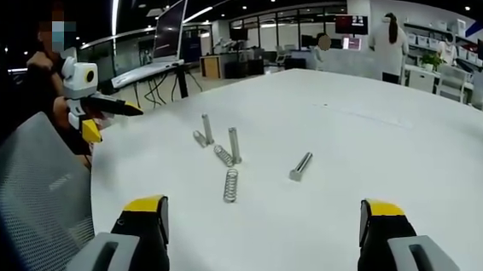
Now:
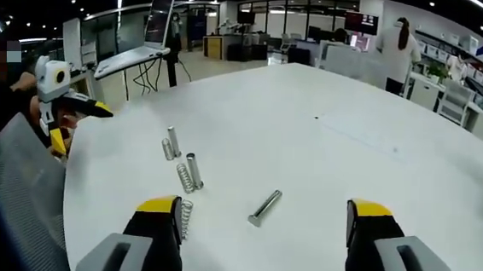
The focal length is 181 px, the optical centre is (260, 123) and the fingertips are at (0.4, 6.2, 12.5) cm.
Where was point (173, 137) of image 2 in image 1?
[207, 124]
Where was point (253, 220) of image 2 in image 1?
[294, 175]
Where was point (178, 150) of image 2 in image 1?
[211, 138]
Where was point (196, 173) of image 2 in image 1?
[236, 148]
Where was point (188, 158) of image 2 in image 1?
[230, 133]
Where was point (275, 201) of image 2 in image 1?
[309, 160]
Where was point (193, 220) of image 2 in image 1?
[238, 186]
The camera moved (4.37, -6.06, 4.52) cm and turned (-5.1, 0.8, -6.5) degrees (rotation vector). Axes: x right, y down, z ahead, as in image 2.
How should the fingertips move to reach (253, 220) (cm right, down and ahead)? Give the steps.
In image 1: (294, 175)
Lens distortion: too large to triangulate
Depth ≈ 19.4 cm
Right of the camera ≈ -0.8 cm
Down from the camera ≈ 11.6 cm
Offset = (right, down, depth) - fingertips = (-0.8, 11.6, 19.4) - (0.4, 6.2, 12.5) = (-1.2, 5.4, 6.9) cm
If I closed now, would that point be between the fingertips? no
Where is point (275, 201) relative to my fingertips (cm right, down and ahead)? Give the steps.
In image 1: (309, 160)
Lens distortion: small
Corrected for the turn = (309, 160) rotated by (5.1, -0.8, 6.5) degrees = (302, 148)
Shift in y = 148 - 201 = -53 px
Pixels from centre = 148 - 123 = 25 px
Depth = (focal length * move down - pixels from centre * move ahead) / shift = (181 * (-6.06) - 25 * 4.52) / (-53) = (-1096.86 - 113) / (-53) = -1209.86 / (-53) = 22.8 cm
Right of the camera ≈ 2.0 cm
Down from the camera ≈ 10.6 cm
Offset = (right, down, depth) - fingertips = (2.0, 10.6, 22.8) - (0.4, 6.2, 12.5) = (1.6, 4.4, 10.3) cm
If I closed now, would that point be between the fingertips? no
